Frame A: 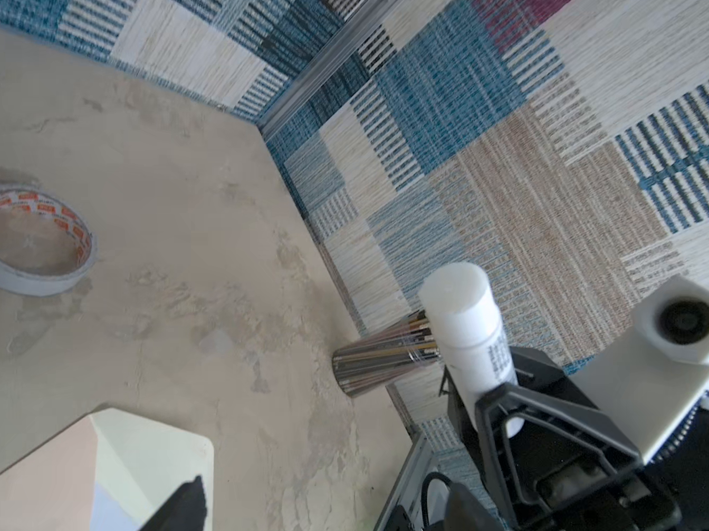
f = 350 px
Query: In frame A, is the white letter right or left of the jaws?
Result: Left
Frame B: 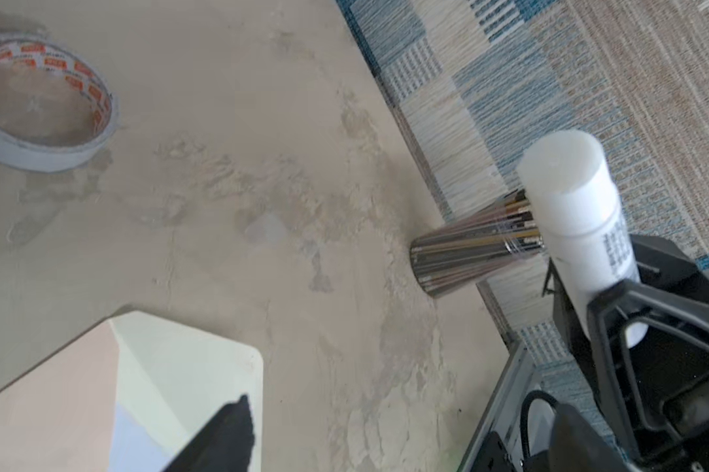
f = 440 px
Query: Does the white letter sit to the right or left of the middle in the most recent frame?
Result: Left
